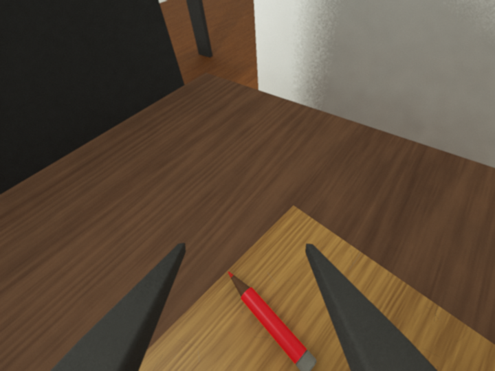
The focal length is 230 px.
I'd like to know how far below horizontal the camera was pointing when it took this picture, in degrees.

Roughly 51°.

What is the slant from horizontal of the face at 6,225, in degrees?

Roughly 0°.

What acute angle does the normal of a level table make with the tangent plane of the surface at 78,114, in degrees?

Roughly 0°.

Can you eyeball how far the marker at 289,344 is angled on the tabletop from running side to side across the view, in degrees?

Roughly 48°.

